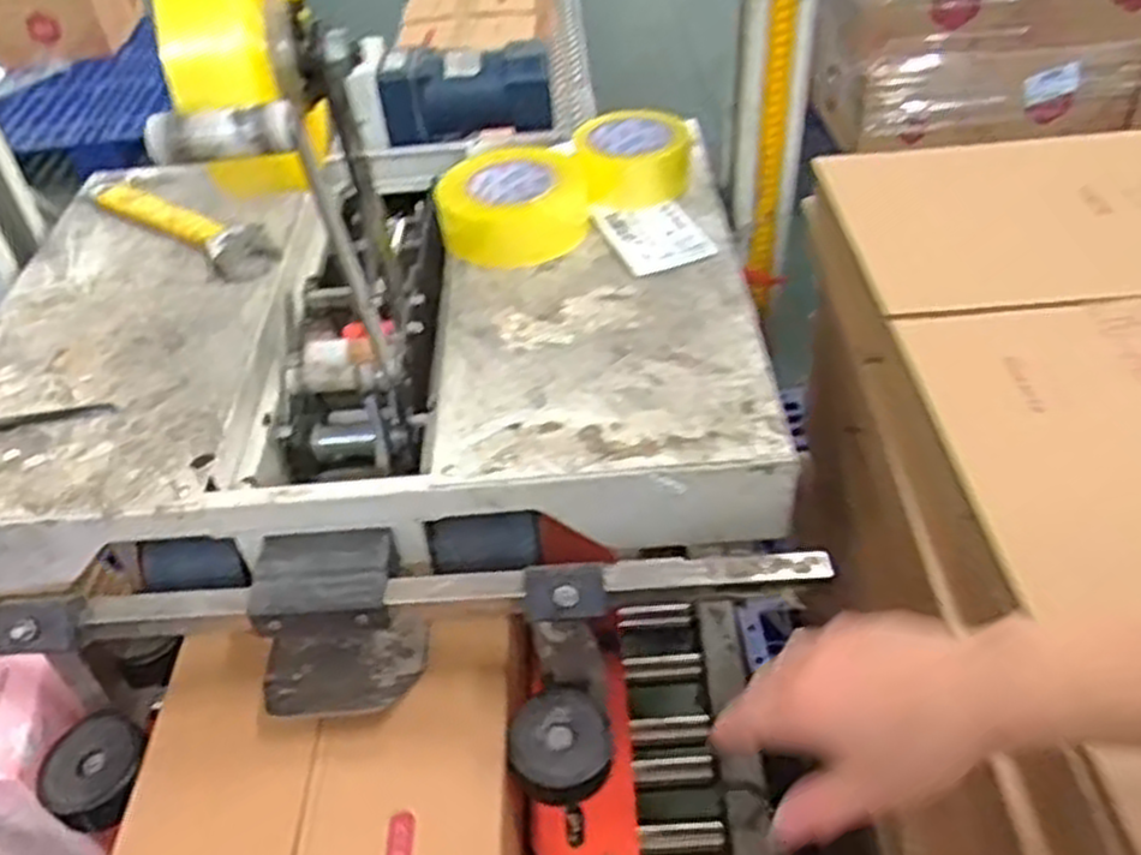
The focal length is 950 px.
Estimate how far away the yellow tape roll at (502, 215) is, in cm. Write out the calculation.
Opposite edges: (433, 203), (589, 203)
True size across the view ≈ 14.3 cm
Size in the image = 589 − 433 = 156 px
Distance = focal length × true size ÷ size in the image = 950 × 14.3 ÷ 156 = 87.1 cm
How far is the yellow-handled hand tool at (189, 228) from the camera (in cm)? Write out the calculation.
Opposite edges: (92, 199), (279, 259)
True size across the view ≈ 19.5 cm
Size in the image = √((279 − 92)² + (259 − 199)²) = 196 px
Distance = focal length × true size ÷ size in the image = 950 × 19.5 ÷ 196 = 94.5 cm
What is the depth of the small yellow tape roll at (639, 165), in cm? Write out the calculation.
Opposite edges: (572, 140), (692, 140)
True size across the view ≈ 11.6 cm
Size in the image = 692 − 572 = 120 px
Distance = focal length × true size ÷ size in the image = 950 × 11.6 ÷ 120 = 91.8 cm
